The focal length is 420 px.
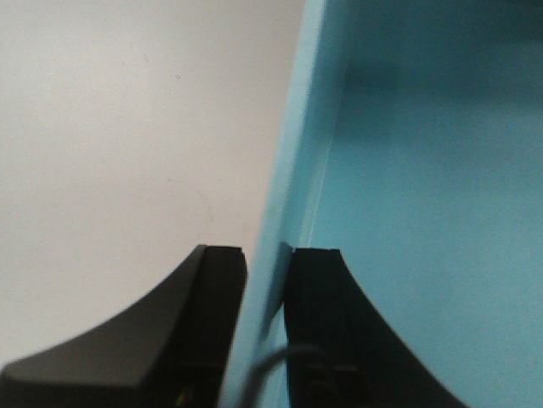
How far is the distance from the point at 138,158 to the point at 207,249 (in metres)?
0.18

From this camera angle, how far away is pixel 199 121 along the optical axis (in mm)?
278

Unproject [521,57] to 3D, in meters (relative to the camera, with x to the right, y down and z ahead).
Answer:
(0.114, -0.067, 0.194)

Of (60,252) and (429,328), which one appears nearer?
(429,328)

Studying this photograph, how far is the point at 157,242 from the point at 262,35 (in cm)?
15.0

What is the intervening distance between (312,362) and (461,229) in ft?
0.46

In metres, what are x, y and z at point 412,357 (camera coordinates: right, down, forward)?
(0.024, 0.026, 0.075)

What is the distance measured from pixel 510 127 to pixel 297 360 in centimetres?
16.6

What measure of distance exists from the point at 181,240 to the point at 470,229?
0.544 ft

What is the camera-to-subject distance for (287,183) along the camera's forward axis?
98mm

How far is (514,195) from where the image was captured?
191mm

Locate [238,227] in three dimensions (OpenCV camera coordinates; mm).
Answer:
(-21, 15, 266)

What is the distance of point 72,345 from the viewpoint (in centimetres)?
6.7

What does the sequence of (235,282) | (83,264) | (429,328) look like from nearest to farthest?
(235,282) → (429,328) → (83,264)

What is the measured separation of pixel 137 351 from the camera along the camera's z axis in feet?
0.21

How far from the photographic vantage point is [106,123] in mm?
282

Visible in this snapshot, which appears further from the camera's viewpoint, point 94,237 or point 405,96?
point 94,237

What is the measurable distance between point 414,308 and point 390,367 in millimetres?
135

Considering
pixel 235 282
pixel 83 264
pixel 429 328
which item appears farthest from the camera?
pixel 83 264

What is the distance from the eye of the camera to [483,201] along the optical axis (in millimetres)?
191

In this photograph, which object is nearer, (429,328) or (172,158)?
(429,328)

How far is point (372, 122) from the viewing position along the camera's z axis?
0.20 meters

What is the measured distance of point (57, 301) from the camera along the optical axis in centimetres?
26.8
